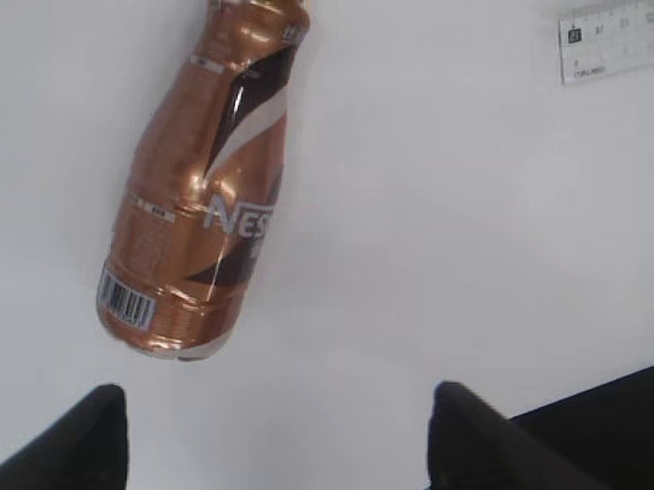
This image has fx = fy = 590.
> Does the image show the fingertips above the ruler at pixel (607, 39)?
No.
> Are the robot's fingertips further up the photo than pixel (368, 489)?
Yes.
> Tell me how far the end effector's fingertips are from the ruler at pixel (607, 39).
22.8 cm.
